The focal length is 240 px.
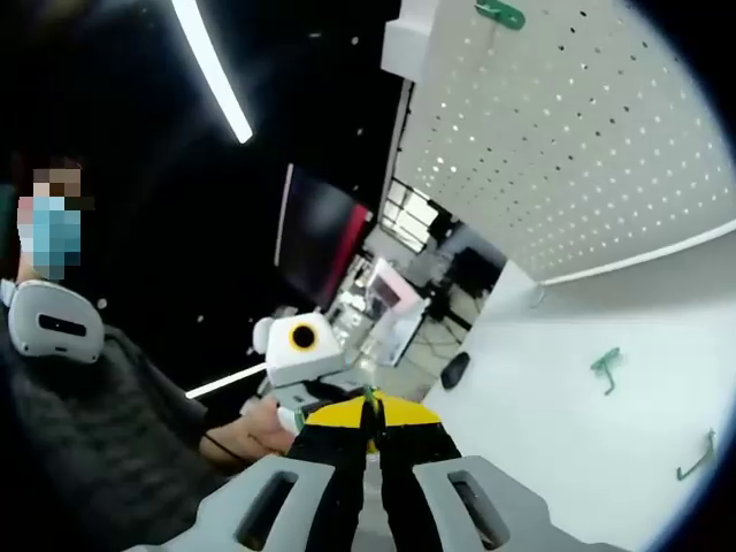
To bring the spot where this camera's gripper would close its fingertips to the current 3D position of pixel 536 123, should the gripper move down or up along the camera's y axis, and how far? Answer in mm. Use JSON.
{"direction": "up", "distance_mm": 226}

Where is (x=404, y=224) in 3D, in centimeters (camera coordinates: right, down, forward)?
(75.6, -144.1, 568.1)

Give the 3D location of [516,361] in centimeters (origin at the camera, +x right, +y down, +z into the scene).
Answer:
(25.3, 13.5, 36.0)

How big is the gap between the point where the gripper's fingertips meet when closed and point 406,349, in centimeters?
65.7

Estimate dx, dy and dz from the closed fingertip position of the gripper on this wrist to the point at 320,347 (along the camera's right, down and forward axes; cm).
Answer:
(-6.1, 0.4, 9.5)

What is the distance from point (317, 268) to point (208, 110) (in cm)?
192.4

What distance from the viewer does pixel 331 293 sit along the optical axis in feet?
3.35

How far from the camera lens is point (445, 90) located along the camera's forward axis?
208mm

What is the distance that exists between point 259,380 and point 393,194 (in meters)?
5.41

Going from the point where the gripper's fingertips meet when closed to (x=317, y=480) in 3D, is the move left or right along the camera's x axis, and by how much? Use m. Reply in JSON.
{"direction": "left", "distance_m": 0.026}

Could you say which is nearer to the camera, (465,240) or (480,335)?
(480,335)

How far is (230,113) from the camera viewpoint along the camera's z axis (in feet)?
3.81

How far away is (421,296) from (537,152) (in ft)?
2.20

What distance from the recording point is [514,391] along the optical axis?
31.2 centimetres

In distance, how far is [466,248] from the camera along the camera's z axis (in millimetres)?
2512

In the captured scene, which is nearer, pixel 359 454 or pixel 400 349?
pixel 359 454

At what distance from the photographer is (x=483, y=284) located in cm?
256.7

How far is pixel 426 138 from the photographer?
307 mm

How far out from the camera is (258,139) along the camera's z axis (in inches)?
78.92

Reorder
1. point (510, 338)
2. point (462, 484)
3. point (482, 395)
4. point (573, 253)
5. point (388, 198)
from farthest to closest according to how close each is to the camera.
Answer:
point (388, 198) → point (510, 338) → point (482, 395) → point (573, 253) → point (462, 484)

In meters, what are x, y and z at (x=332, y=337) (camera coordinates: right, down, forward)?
(-0.039, 0.051, 0.232)

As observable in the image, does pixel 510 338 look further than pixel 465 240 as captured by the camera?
No

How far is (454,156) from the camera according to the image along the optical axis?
30.7 centimetres

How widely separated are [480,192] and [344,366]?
1.045 ft

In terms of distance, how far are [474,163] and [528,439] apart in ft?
1.25

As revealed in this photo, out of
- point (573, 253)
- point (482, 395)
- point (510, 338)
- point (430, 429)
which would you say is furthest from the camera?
point (510, 338)

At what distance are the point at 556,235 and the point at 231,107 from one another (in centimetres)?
189.8
